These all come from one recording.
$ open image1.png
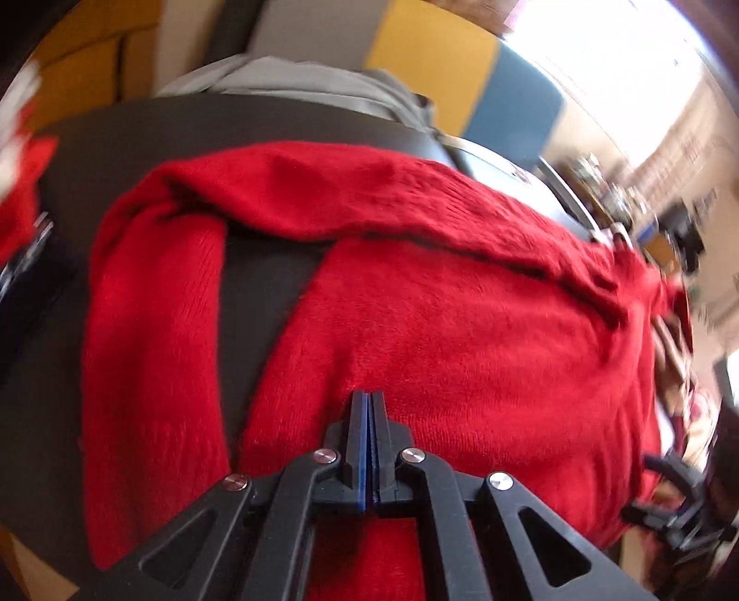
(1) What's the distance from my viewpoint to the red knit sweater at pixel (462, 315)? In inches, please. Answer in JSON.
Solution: {"value_in": 6.8}
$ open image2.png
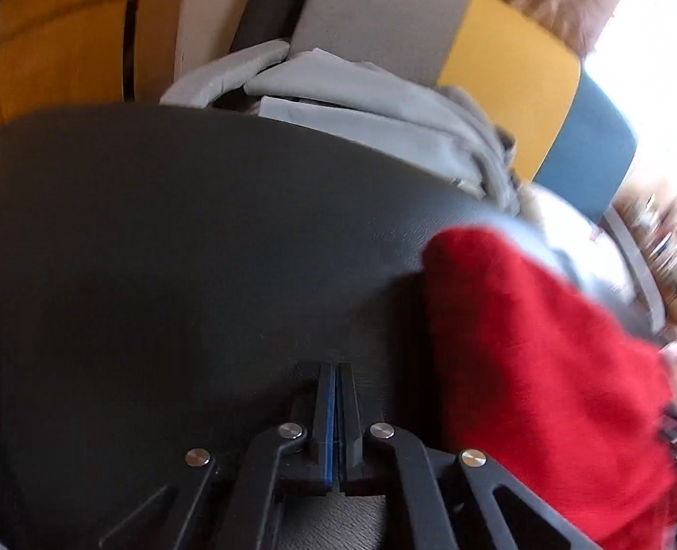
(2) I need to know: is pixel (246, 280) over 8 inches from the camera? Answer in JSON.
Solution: {"value": false}
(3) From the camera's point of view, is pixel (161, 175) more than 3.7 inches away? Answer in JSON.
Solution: {"value": true}
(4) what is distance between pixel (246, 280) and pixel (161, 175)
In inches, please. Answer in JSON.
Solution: {"value_in": 4.4}
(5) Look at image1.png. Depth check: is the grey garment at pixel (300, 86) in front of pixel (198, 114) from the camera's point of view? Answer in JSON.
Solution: {"value": false}
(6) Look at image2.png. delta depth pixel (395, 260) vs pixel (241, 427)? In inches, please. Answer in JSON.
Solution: {"value_in": 3.3}
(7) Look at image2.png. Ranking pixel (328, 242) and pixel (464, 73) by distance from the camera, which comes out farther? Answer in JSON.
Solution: {"value": "pixel (464, 73)"}
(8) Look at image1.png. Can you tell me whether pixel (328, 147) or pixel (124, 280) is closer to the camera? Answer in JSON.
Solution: {"value": "pixel (124, 280)"}
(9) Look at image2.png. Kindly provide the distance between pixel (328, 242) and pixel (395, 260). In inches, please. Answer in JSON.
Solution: {"value_in": 1.8}
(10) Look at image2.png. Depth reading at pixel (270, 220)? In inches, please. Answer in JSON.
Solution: {"value_in": 7.0}
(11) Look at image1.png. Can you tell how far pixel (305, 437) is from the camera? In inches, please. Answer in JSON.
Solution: {"value_in": 4.4}
